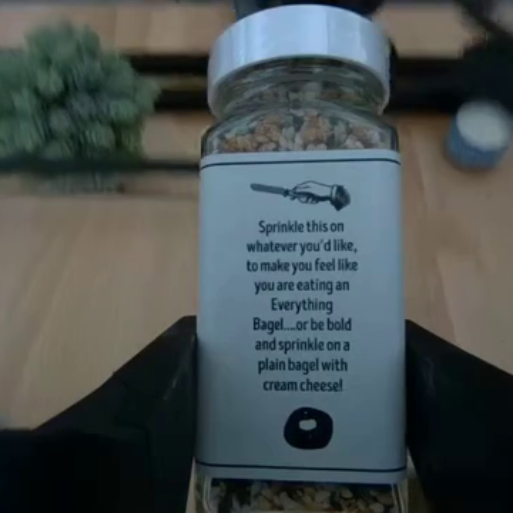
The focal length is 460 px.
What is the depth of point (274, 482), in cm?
8.8
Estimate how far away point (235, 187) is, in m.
0.095
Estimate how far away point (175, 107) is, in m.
0.511
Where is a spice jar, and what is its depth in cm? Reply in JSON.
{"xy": [298, 214], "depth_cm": 9.2}
